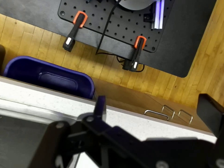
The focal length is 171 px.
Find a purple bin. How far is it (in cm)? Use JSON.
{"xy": [22, 68], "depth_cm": 82.7}
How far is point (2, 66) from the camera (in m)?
1.096
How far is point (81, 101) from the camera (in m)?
0.466
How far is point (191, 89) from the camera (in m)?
1.441
